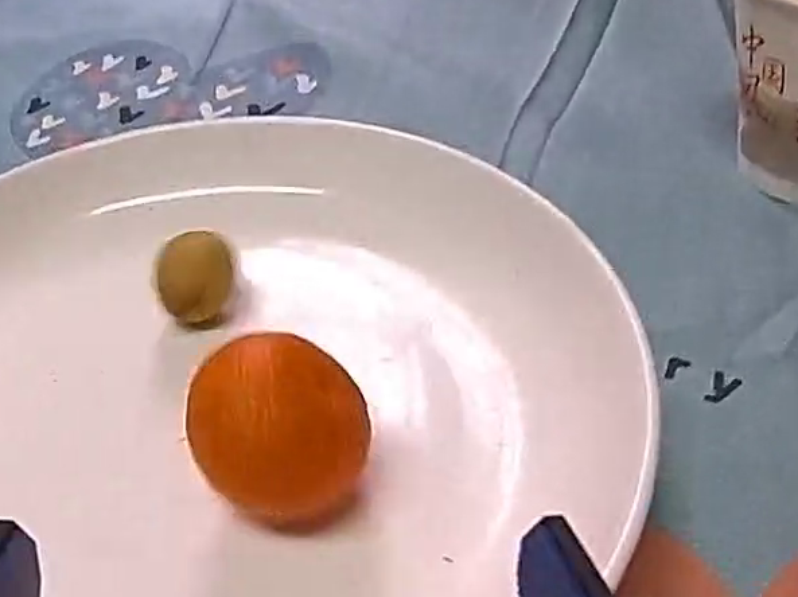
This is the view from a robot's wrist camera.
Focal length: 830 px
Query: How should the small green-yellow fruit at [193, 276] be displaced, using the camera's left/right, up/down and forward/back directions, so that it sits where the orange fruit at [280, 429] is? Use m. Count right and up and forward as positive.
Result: +0.027, -0.037, -0.067
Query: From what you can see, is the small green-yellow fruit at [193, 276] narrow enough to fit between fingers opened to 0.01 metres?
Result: No.
